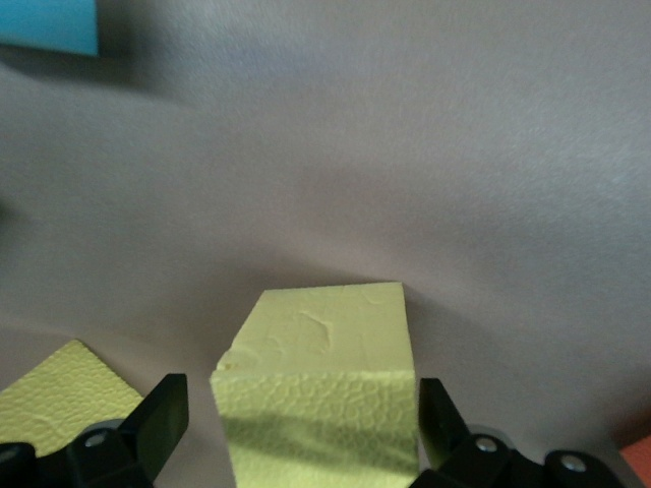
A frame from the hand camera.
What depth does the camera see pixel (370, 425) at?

approx. 4.5 inches

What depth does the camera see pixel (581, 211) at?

approx. 5.9 inches

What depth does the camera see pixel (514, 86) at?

approx. 5.5 inches

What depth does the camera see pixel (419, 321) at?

approx. 6.7 inches

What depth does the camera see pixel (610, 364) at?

approx. 6.6 inches

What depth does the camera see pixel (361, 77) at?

approx. 5.6 inches

